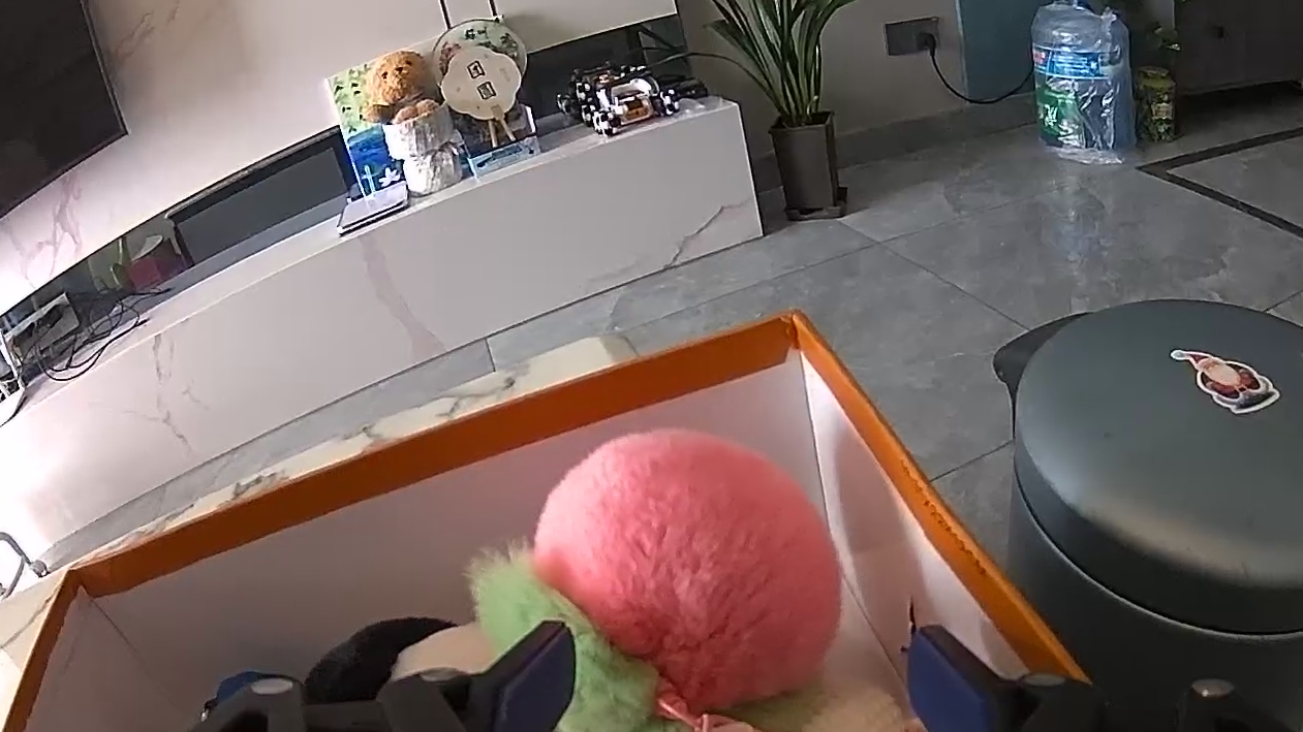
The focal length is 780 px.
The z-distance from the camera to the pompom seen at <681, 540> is 169 mm.
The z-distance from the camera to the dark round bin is 300 mm.
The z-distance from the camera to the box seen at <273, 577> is 230 mm.
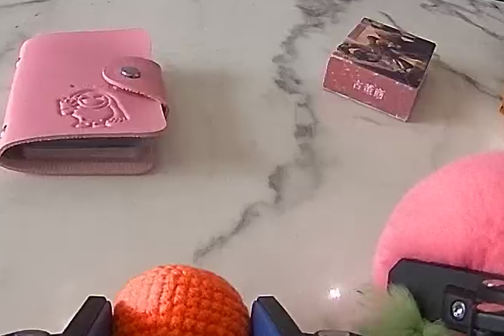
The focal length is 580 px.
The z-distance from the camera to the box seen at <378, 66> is 322 mm.
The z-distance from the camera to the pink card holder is 259 mm.
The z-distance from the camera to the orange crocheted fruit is 138 mm.
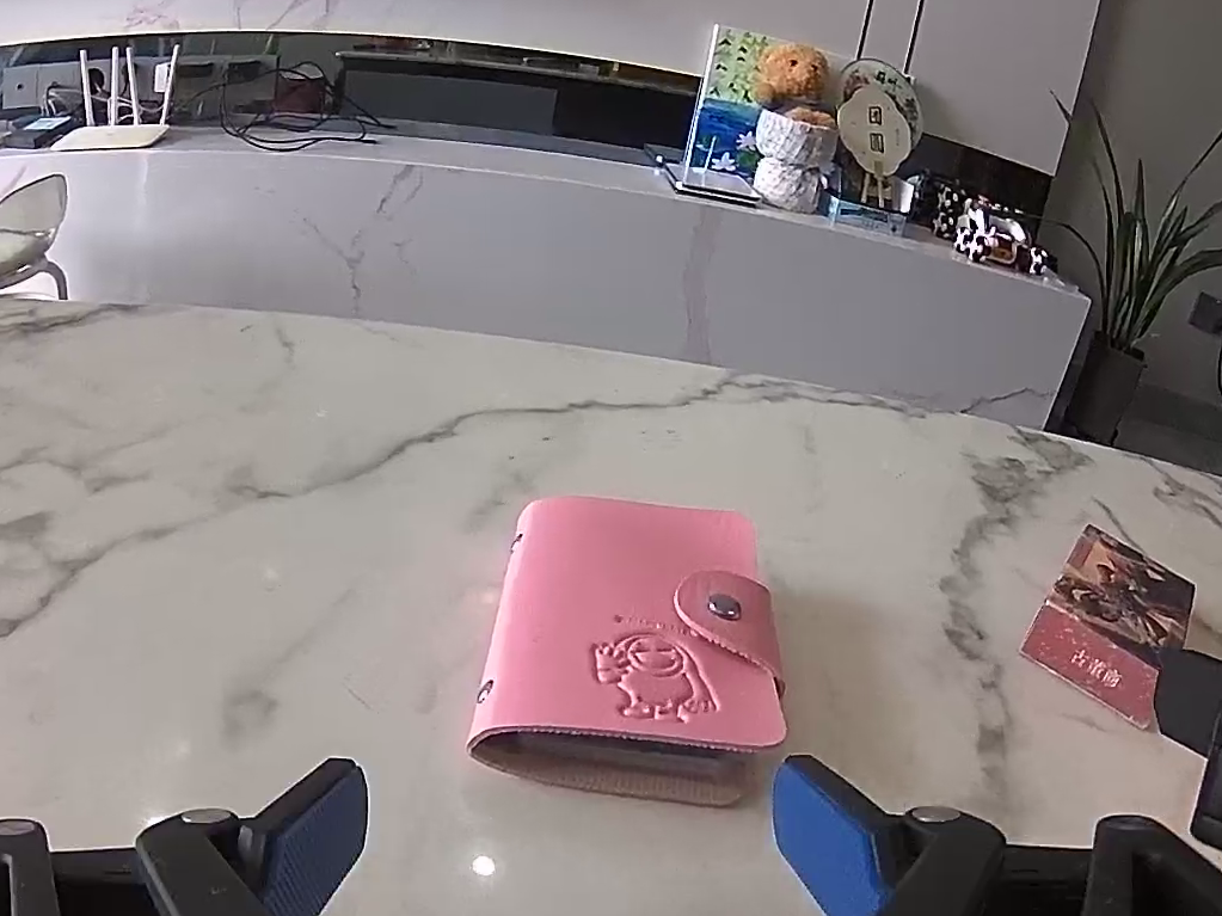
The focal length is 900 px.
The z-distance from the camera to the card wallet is 218 mm.
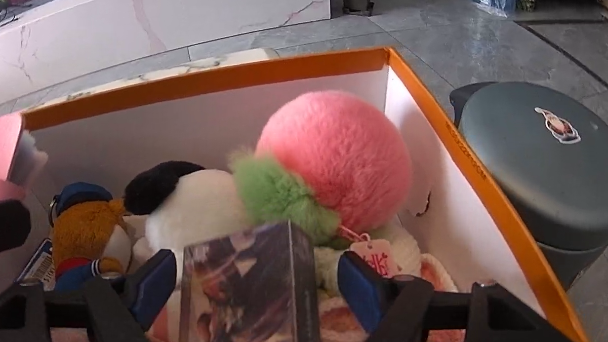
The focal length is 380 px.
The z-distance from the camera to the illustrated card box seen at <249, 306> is 117 mm.
